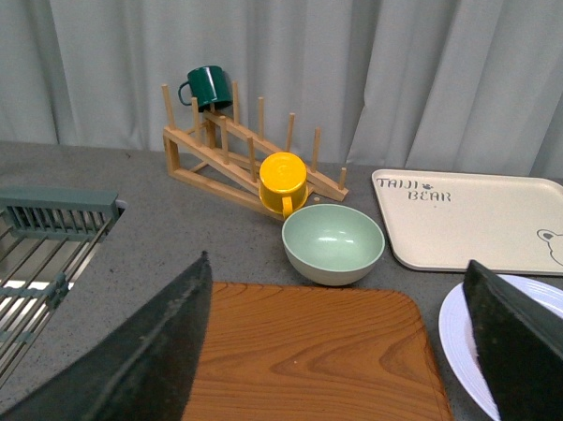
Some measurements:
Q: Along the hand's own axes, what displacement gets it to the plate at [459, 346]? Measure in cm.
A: 16.2 cm to the right / 26.7 cm down / 18.9 cm forward.
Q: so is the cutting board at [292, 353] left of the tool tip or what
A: Yes.
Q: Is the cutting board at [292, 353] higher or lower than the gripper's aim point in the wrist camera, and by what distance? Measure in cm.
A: 27.5 cm down.
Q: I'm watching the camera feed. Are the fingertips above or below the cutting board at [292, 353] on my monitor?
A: Above.
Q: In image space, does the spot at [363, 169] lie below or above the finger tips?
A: Above.
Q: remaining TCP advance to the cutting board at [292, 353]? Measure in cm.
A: 18.8 cm.
